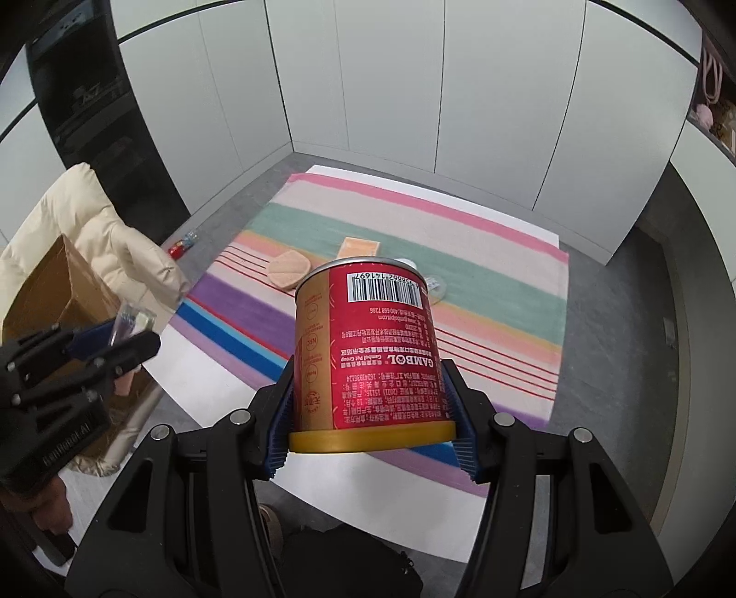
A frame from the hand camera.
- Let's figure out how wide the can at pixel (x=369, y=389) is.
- Just about 4.8 centimeters.
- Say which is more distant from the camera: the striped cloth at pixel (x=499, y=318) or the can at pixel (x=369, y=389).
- the striped cloth
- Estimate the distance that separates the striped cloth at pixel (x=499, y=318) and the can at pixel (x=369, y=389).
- Straight line: 33.9 centimeters.
